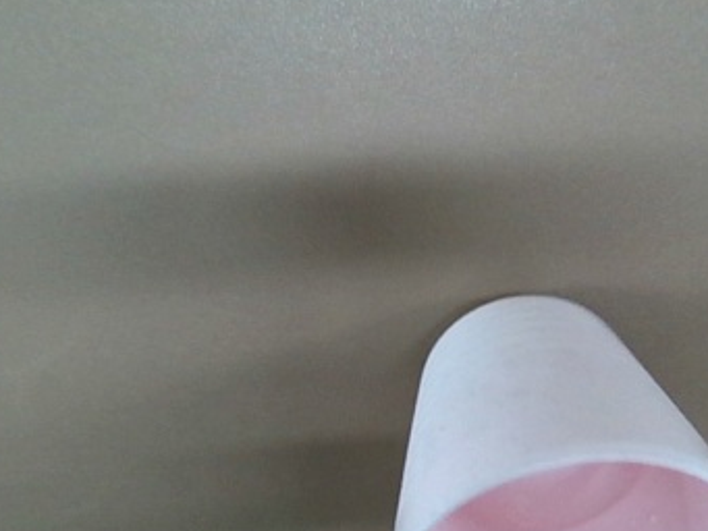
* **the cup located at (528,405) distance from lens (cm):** 15.4
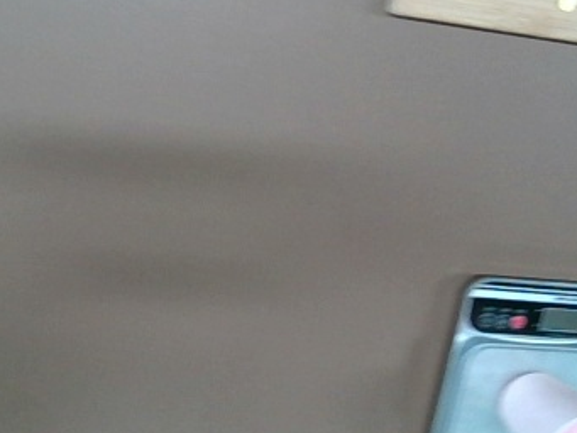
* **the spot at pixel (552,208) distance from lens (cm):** 58.9
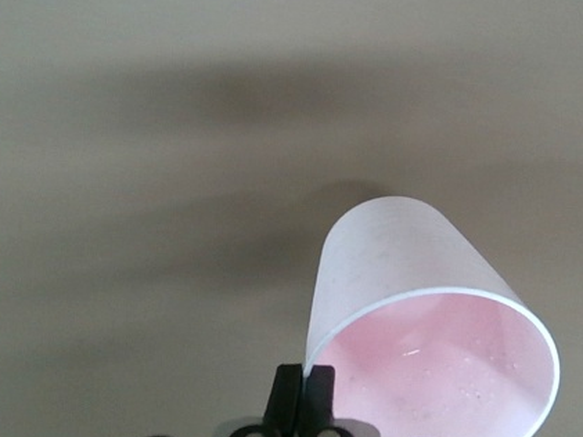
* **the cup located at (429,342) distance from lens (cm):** 21.3
